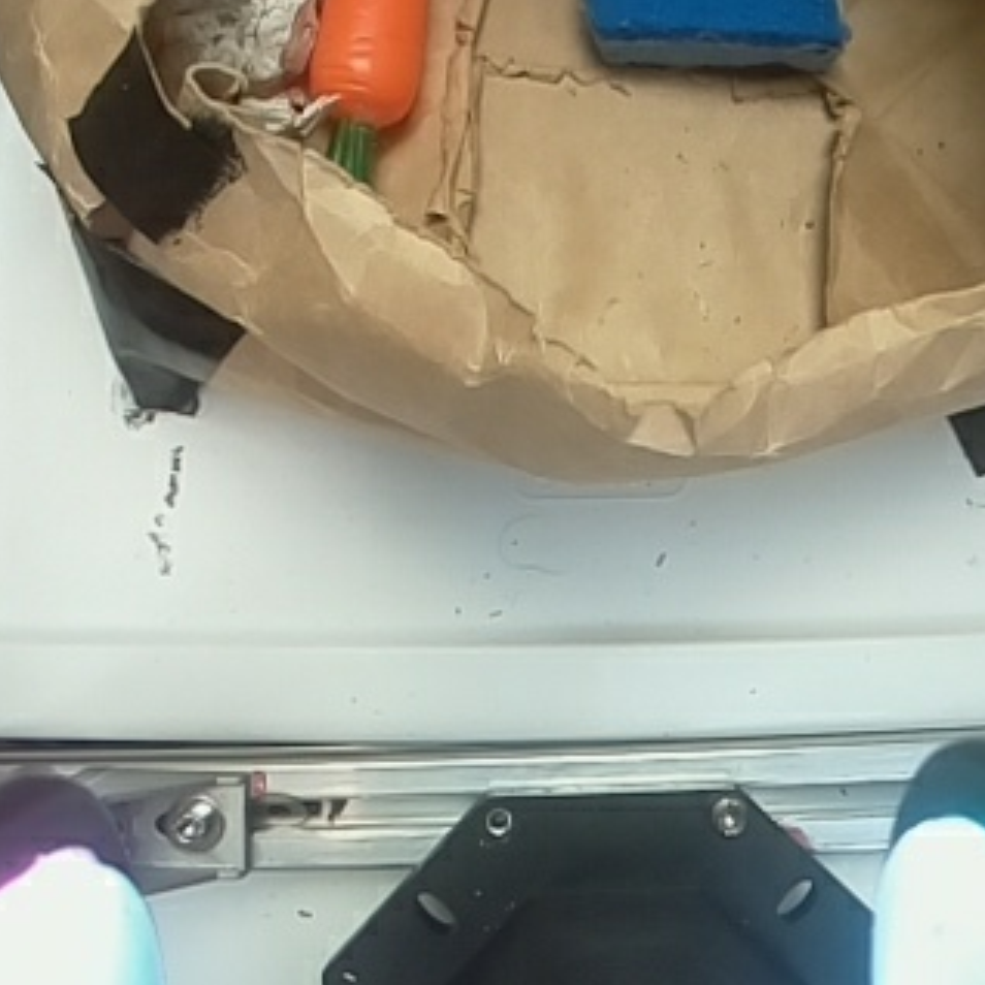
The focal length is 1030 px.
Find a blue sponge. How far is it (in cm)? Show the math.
Location: (707, 7)
Opposite edges: (586, 10), (837, 10)
Span in pixels = 837 - 586 = 251 px
Physical span ≈ 6.7 cm
Depth = focal length · physical span / span in pixels = 1030 · 6.7 / 251 = 27.5 cm
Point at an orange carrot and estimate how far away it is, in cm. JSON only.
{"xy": [373, 17], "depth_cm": 26.7}
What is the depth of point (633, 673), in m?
0.281
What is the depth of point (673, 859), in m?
0.251
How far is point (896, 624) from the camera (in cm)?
28.1
